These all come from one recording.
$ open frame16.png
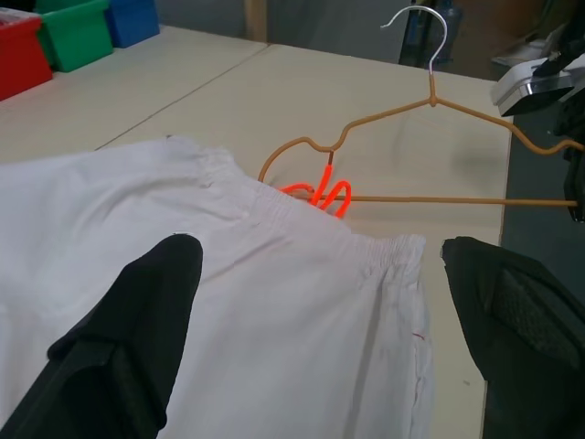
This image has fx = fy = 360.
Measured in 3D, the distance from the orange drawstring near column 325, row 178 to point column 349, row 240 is 8.1 centimeters.
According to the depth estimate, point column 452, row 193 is 30.6 centimeters from the camera.
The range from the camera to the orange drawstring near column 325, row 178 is 31.2 centimeters.
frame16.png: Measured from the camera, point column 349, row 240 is 25.0 centimeters away.
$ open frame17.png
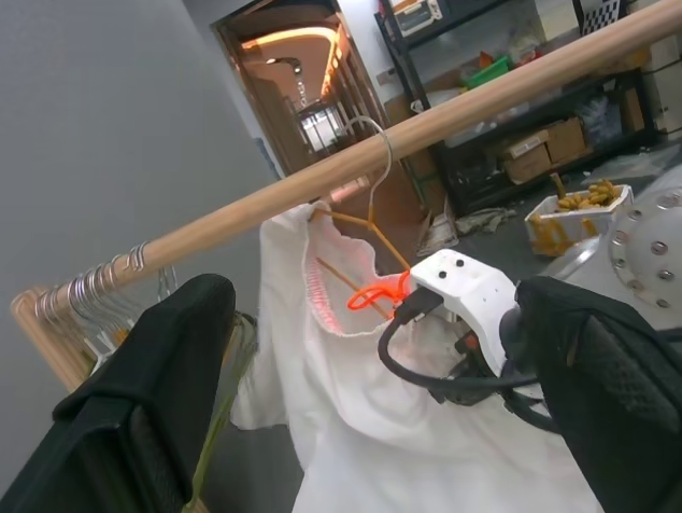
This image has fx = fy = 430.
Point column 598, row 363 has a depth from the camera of 7.0 centimeters.
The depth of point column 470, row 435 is 30.1 centimeters.
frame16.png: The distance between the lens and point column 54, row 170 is 31.3 centimeters.
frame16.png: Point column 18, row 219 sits 27.6 centimeters from the camera.
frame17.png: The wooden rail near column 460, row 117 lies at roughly 27.1 centimeters from the camera.
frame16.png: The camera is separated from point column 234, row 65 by 54.5 centimeters.
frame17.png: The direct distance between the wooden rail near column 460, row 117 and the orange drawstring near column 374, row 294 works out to 17.2 centimeters.
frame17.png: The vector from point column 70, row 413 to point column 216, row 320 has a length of 3.3 centimeters.
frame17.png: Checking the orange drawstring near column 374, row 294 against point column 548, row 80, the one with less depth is point column 548, row 80.
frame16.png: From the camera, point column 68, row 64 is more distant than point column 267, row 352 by 32.4 centimeters.
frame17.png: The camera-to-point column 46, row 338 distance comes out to 39.1 centimeters.
